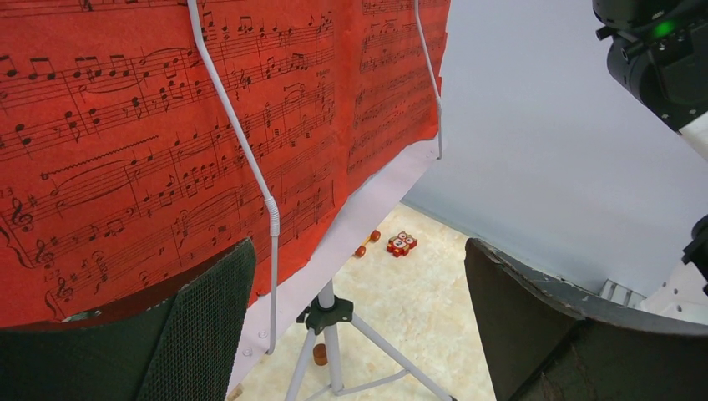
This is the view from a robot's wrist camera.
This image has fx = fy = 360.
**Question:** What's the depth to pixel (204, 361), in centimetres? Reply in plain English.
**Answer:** Looks like 9.9cm.

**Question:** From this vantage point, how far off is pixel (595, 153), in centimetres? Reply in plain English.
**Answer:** Maybe 69.6cm.

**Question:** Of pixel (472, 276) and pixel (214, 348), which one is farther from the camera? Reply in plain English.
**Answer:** Farther: pixel (472, 276)

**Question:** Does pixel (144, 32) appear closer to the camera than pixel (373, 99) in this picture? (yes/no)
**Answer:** Yes.

